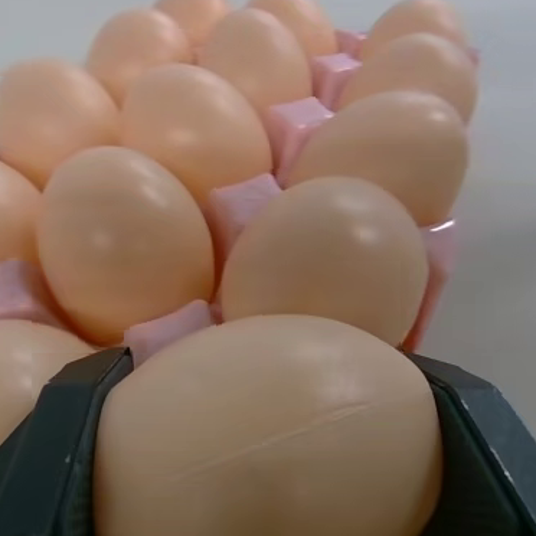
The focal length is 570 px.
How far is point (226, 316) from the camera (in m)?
0.104
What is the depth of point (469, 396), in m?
0.072
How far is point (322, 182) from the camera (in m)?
0.102
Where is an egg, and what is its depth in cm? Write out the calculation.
Position in the image: (270, 467)
Edge pixels: (98, 472), (440, 472)
Size in the image = 440 - 98 = 342 px
True size: about 4.2 cm
Distance = focal length * true size / size in the image = 570 * 4.2 / 342 = 7.0 cm
